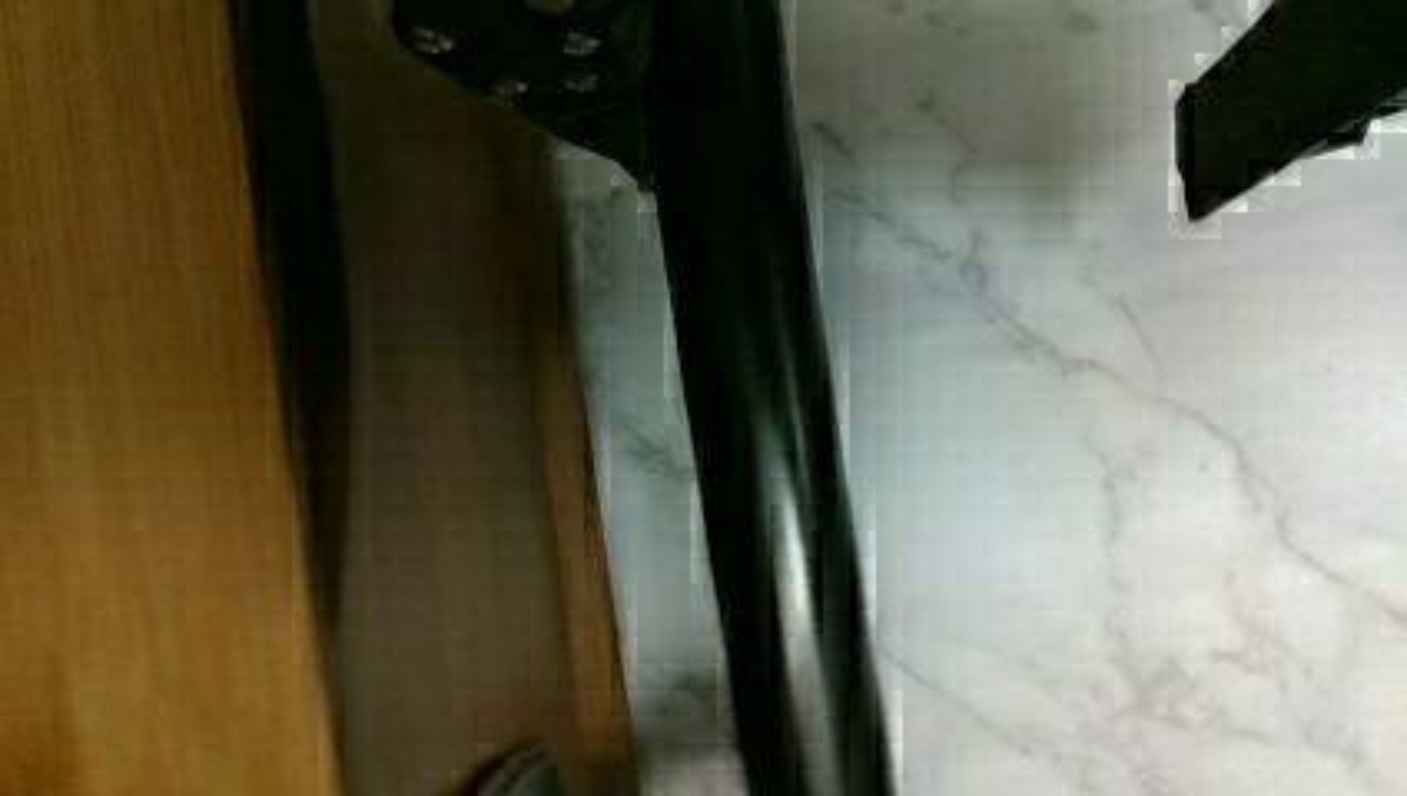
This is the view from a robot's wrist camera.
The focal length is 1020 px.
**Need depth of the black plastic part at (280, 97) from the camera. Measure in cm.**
11.3 cm

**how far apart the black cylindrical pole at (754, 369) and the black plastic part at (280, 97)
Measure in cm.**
6.8 cm

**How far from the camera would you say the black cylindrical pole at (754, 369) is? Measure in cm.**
14.3 cm

